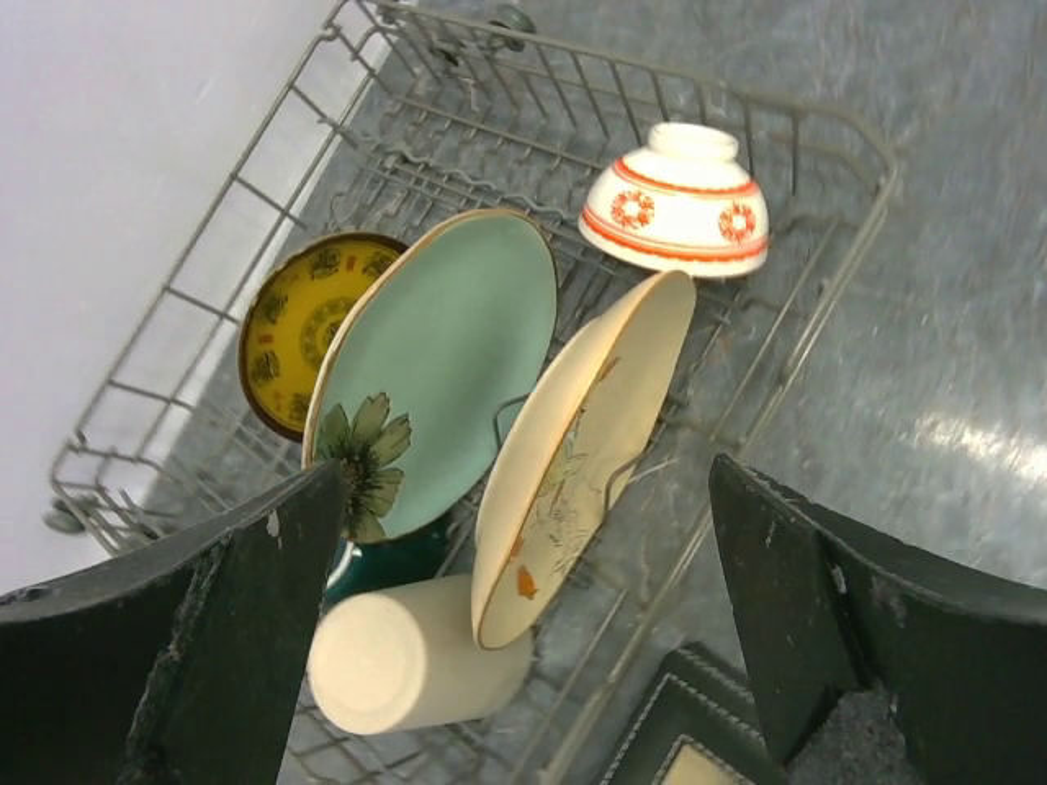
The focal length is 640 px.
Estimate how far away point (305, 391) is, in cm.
43.6
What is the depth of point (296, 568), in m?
0.120
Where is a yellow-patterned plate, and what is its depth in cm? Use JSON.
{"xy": [303, 301], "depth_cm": 41.0}
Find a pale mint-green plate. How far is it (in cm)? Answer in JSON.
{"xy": [445, 342], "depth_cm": 35.7}
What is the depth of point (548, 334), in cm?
42.4
